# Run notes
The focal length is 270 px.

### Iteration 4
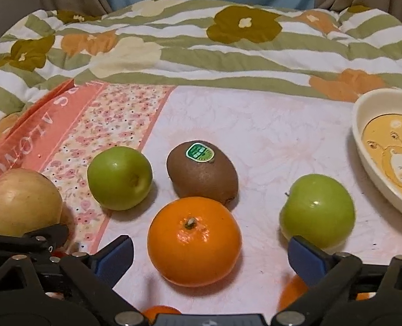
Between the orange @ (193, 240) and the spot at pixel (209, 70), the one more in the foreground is the orange @ (193, 240).
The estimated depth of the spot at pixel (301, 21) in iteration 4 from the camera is 0.796 metres.

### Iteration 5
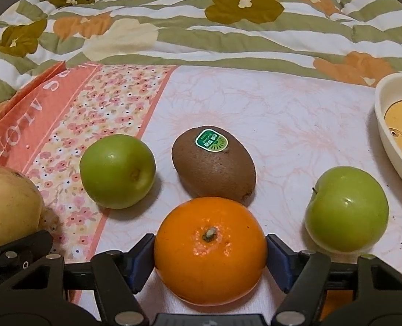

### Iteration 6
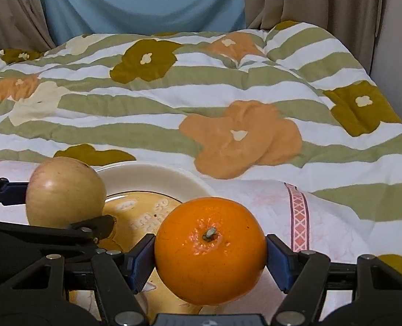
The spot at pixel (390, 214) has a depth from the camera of 0.405 metres.

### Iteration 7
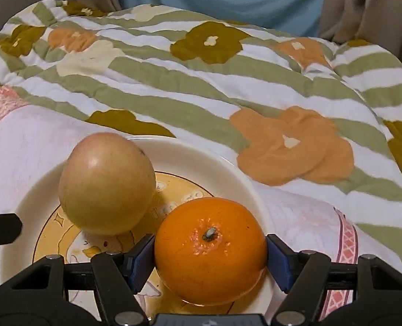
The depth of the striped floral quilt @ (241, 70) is 0.701 metres.
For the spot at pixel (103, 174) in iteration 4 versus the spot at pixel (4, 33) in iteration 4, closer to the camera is the spot at pixel (103, 174) in iteration 4.
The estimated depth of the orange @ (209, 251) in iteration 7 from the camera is 0.113 metres.
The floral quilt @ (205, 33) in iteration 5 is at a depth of 0.711 metres.
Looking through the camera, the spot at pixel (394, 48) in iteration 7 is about 0.841 metres away.
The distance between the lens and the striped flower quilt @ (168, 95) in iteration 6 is 0.748 metres.
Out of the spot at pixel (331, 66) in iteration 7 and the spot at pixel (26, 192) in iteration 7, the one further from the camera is the spot at pixel (331, 66) in iteration 7.
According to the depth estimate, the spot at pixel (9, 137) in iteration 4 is 0.265 metres from the camera.
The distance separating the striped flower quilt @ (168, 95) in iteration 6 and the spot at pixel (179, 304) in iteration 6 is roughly 0.633 metres.
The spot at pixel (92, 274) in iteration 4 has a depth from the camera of 0.077 metres.
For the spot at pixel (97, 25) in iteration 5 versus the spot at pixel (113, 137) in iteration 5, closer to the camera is the spot at pixel (113, 137) in iteration 5.
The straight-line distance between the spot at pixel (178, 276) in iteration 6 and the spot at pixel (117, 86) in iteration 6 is 0.815 metres.
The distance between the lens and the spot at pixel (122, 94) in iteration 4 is 0.356 metres.
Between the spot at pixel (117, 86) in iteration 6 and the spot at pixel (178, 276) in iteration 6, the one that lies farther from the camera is the spot at pixel (117, 86) in iteration 6.
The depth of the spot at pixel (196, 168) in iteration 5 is 0.179 metres.
